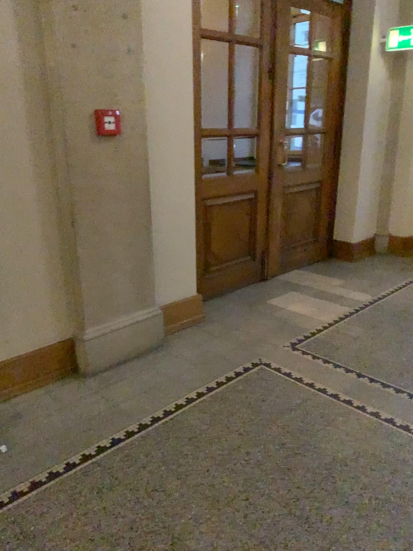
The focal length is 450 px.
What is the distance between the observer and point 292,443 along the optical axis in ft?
7.17

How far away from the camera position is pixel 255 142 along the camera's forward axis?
13.3 feet

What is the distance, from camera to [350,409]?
245 centimetres

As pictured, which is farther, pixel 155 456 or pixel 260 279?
pixel 260 279

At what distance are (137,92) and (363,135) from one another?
10.1 ft

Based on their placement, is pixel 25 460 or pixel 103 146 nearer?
pixel 25 460

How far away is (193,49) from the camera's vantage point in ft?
9.86

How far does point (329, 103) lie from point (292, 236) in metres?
1.44

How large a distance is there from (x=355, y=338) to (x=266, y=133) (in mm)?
1967

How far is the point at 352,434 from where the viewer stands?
225 centimetres

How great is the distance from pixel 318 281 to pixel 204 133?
1.82 metres

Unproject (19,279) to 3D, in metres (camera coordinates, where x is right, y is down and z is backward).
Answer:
(-1.03, 0.06, -2.52)

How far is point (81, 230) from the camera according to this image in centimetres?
262

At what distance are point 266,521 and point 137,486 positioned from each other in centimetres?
55

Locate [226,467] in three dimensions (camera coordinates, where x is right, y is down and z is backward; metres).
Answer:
(0.09, 0.88, -2.04)

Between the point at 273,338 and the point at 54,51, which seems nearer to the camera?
the point at 54,51

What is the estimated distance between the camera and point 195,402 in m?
2.50

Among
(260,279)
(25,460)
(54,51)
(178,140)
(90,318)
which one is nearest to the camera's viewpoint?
(25,460)

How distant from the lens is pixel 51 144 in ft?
8.11

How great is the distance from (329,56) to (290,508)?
4.24m

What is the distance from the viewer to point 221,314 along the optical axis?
370 centimetres

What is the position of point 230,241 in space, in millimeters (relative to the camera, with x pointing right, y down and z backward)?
(222, -256, -4102)

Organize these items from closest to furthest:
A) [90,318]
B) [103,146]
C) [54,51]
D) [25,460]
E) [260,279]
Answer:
[25,460], [54,51], [103,146], [90,318], [260,279]
